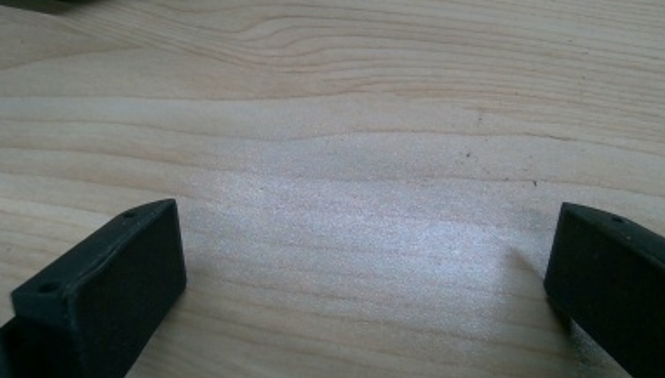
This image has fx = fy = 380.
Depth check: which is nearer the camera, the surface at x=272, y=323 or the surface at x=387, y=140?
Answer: surface at x=272, y=323
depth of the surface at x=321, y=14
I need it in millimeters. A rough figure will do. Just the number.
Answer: 187
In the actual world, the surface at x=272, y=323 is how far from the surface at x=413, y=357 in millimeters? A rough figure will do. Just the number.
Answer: 46
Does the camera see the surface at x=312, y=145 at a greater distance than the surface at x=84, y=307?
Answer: Yes
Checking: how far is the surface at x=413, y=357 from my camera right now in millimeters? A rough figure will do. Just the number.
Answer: 117
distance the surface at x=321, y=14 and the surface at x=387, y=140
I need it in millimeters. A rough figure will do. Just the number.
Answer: 80
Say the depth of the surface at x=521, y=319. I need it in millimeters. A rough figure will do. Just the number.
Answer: 121
